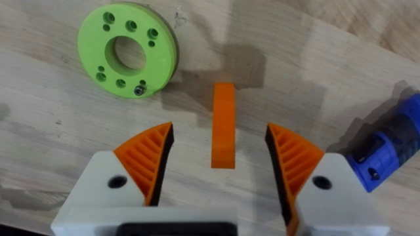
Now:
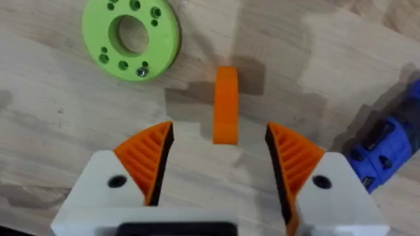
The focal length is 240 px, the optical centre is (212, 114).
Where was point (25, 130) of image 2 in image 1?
[24, 140]
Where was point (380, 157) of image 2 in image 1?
[369, 169]
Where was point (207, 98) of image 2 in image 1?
[204, 111]
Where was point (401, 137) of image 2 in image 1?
[390, 151]
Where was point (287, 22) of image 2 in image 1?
[285, 41]
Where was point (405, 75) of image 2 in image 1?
[398, 92]
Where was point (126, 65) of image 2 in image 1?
[124, 82]
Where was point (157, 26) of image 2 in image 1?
[154, 47]
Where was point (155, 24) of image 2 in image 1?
[152, 45]
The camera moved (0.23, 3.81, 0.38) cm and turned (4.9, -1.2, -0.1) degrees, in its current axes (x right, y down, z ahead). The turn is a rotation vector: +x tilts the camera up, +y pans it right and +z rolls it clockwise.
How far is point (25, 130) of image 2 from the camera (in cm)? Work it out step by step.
In image 1: (24, 140)
Lens distortion: small
Without the rotation = (24, 140) rotated by (-4.9, 1.2, 0.1) degrees = (30, 160)
Shift in y = 160 - 130 = 30 px
Pixels from centre = 160 - 114 = 46 px
Depth = (focal length * move down - pixels from centre * move ahead) / shift = (240 * 3.81 - 46 * 0.38) / 30 = (914.4 - 17.48) / 30 = 896.92 / 30 = 29.9 cm
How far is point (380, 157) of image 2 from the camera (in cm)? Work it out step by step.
In image 1: (369, 169)
Lens distortion: small
Without the rotation = (369, 169) rotated by (-4.9, 1.2, 0.1) degrees = (380, 192)
Shift in y = 192 - 157 = 35 px
Pixels from centre = 192 - 114 = 78 px
Depth = (focal length * move down - pixels from centre * move ahead) / shift = (240 * 3.81 - 78 * 0.38) / 35 = (914.4 - 29.64) / 35 = 884.76 / 35 = 25.3 cm
